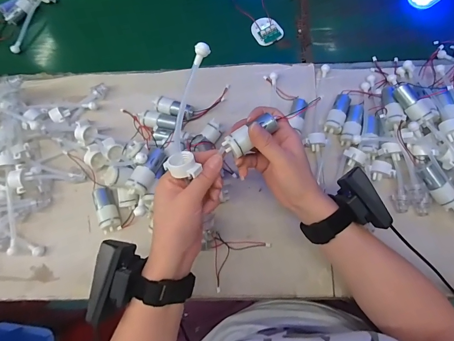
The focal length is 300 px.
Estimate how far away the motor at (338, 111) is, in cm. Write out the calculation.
Opposite edges: (345, 92), (330, 133)
Real size ≈ 6.6 cm
Apparent size = √((345 - 330)² + (133 - 92)²) = 44 px
Depth = focal length · real size / apparent size = 300 · 6.6 / 44 = 45.0 cm
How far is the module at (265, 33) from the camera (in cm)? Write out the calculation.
Opposite edges: (259, 18), (274, 43)
Real size ≈ 5.3 cm
Apparent size = √((274 - 259)² + (43 - 18)²) = 29 px
Depth = focal length · real size / apparent size = 300 · 5.3 / 29 = 54.8 cm
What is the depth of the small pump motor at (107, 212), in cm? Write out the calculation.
Opposite edges: (102, 186), (112, 231)
Real size ≈ 6.6 cm
Apparent size = √((112 - 102)² + (231 - 186)²) = 46 px
Depth = focal length · real size / apparent size = 300 · 6.6 / 46 = 43.0 cm
